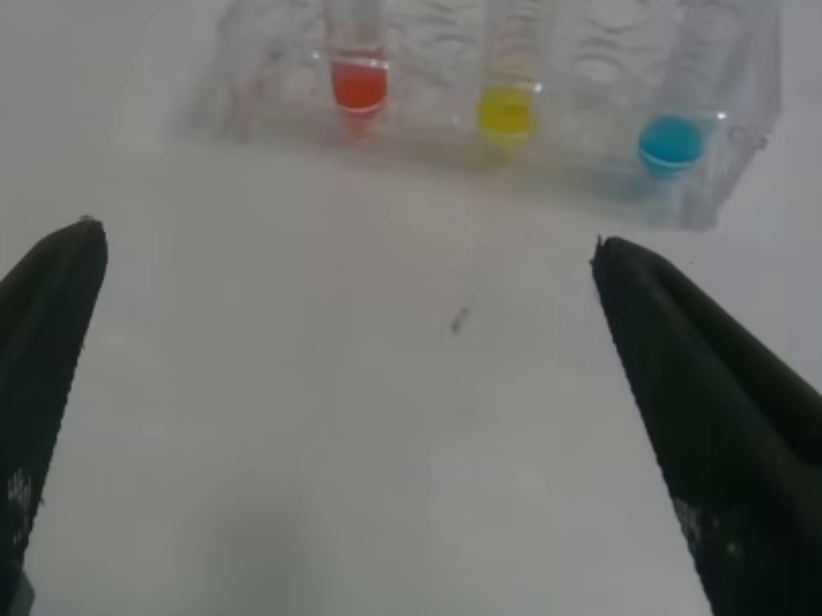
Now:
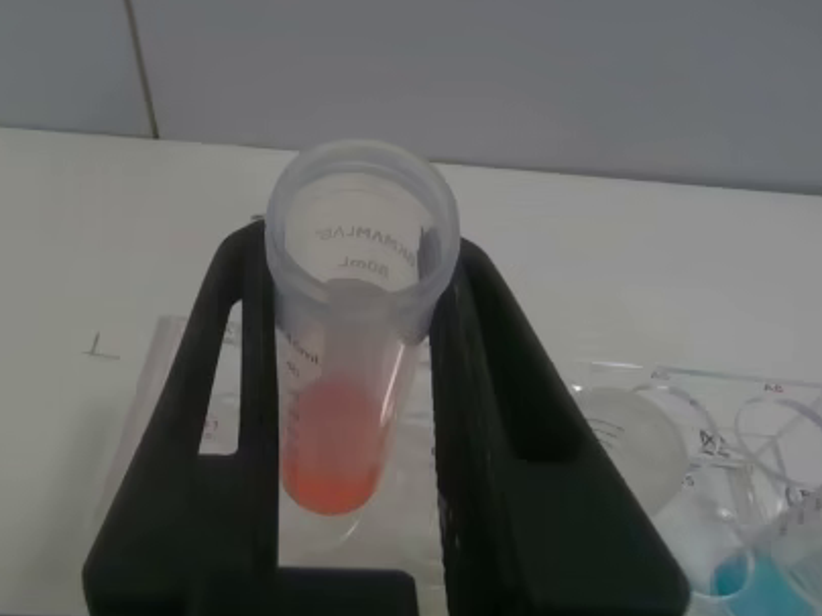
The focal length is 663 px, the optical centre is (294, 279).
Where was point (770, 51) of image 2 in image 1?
out of view
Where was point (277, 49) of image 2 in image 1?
out of view
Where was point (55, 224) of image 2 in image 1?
out of view
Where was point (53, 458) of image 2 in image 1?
[186, 77]
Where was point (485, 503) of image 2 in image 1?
on the gripper
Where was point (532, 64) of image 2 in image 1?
out of view
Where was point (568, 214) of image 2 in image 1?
out of view
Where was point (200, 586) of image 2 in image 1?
on the gripper
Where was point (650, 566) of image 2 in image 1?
on the gripper
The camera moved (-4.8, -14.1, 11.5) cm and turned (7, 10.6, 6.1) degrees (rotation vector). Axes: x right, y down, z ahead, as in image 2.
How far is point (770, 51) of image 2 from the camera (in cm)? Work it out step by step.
Same point in image 1: out of view, so can't triangulate
Estimated depth: about 32.0 cm
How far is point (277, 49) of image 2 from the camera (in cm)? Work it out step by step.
Same point in image 1: out of view, so can't triangulate
Estimated depth: about 35.9 cm
